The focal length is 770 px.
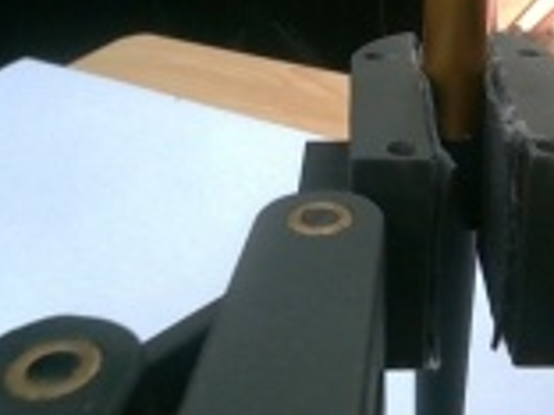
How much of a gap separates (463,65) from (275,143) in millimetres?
370

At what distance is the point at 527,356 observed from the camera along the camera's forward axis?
0.089 meters

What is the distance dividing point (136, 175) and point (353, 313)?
1.379 feet

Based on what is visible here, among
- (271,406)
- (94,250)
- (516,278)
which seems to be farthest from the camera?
(94,250)

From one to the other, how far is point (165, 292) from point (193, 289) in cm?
1.3

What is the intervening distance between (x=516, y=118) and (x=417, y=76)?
0.72 inches

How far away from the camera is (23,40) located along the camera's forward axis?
4.350 feet

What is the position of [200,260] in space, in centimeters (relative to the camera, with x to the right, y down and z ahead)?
(-3.5, 2.5, 39.0)

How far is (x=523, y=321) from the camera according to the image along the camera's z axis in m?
0.087

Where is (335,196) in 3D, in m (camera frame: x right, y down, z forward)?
(0.006, -0.001, 0.080)

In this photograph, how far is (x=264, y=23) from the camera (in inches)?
65.71

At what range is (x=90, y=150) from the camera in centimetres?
51.3

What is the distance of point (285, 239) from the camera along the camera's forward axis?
75 mm

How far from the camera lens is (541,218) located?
8.2 centimetres

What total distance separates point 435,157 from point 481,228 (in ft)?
0.075

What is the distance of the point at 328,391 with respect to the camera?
0.057m

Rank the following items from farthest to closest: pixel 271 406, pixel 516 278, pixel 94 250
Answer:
pixel 94 250
pixel 516 278
pixel 271 406

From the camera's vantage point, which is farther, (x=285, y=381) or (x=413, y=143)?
(x=413, y=143)

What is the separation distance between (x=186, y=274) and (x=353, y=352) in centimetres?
32.8

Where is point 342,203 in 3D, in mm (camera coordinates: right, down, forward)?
(7, 0, 79)

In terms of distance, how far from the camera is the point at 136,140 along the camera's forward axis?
51.2cm

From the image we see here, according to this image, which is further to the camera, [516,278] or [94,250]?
[94,250]
